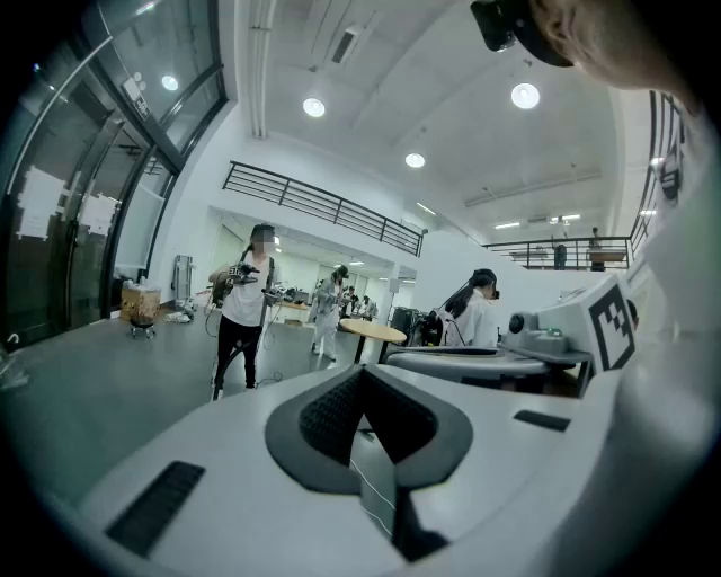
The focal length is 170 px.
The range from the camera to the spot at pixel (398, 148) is 14.7 ft.
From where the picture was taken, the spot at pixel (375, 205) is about 17.1 ft away.
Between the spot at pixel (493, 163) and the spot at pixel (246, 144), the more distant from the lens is the spot at pixel (493, 163).
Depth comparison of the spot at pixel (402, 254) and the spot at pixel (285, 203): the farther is the spot at pixel (402, 254).
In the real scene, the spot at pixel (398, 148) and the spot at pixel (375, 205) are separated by 6.7 ft, point to point.
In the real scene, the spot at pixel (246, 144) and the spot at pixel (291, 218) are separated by 8.5 ft, point to point.
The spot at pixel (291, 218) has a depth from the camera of 13.2 ft.
